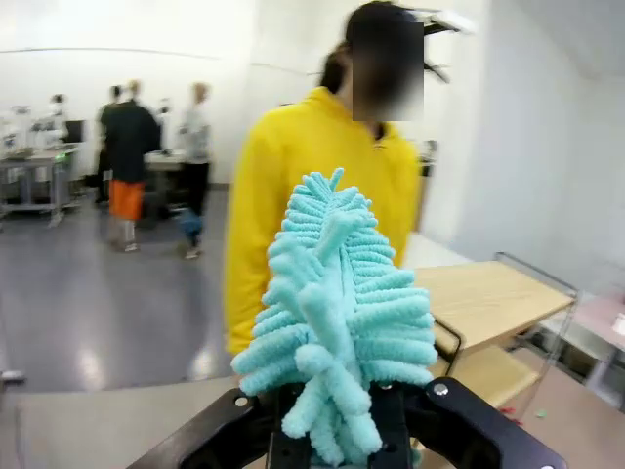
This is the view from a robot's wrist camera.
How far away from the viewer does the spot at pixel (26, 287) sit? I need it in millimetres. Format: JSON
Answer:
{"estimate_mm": 2161}
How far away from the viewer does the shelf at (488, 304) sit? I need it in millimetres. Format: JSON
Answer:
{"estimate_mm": 454}
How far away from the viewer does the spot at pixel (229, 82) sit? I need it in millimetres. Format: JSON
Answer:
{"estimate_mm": 5307}
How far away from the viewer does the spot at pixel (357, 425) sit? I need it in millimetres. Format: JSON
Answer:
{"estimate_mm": 81}
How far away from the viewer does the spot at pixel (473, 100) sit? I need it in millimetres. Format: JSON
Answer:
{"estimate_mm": 1843}
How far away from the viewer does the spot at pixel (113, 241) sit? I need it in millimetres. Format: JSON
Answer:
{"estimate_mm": 3067}
